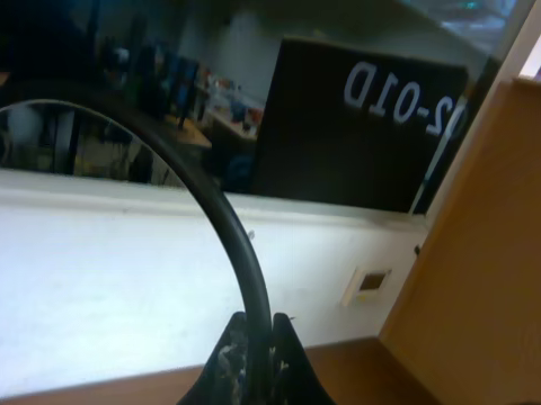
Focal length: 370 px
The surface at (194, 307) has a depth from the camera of 716 mm.
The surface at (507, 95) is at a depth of 886 mm.
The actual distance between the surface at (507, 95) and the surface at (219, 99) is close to 711 mm.
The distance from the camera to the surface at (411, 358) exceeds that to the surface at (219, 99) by 379 mm.
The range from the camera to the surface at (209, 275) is 697 mm.
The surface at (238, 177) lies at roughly 728 mm from the camera.
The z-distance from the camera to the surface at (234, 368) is 65 mm.
